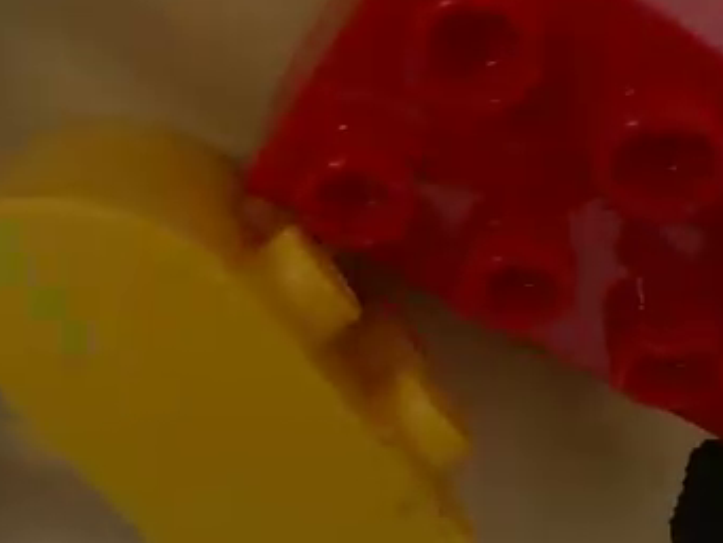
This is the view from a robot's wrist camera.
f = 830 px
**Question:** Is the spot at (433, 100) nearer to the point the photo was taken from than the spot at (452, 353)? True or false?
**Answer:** True.

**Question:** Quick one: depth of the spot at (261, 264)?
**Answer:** Approximately 3.0 inches.

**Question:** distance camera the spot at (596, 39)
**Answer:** Approximately 2.7 inches.

